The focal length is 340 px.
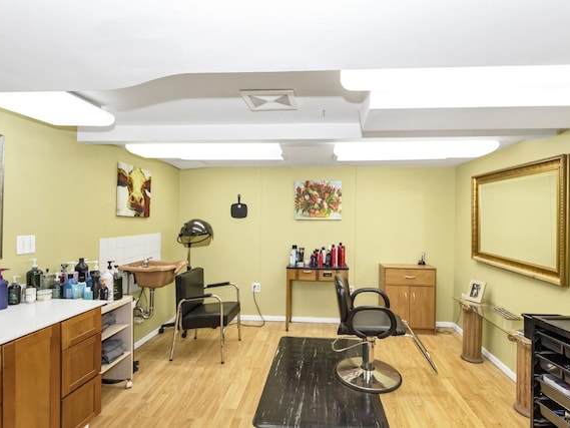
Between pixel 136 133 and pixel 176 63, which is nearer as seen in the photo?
pixel 176 63

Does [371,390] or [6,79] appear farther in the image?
[371,390]

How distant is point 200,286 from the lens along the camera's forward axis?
386 cm

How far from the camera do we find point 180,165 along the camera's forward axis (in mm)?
4486

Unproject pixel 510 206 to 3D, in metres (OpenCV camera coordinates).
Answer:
(2.04, -0.06, 3.17)

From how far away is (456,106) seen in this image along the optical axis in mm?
1845

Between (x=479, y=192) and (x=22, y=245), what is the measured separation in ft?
13.6

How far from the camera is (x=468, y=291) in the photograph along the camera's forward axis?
372 centimetres

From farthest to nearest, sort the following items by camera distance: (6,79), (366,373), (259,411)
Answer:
(366,373) → (259,411) → (6,79)

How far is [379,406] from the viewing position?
2.54 m

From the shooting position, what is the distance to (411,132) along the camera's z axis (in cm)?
263

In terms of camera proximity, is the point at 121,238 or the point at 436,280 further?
the point at 436,280

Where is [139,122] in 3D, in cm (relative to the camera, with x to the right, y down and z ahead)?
(-113, -71, 266)

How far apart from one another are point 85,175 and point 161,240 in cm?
149

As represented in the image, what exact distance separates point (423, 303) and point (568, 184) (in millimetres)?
2100

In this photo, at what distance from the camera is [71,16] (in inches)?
38.8

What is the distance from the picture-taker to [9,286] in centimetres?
210

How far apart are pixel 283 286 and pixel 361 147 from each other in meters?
2.33

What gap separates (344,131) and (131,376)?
8.54 ft

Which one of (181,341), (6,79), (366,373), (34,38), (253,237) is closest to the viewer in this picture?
(34,38)

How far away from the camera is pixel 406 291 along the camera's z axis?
4.13 meters

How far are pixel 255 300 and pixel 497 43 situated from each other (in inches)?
160

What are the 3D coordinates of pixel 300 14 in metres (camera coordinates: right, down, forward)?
(0.04, -0.56, 0.98)
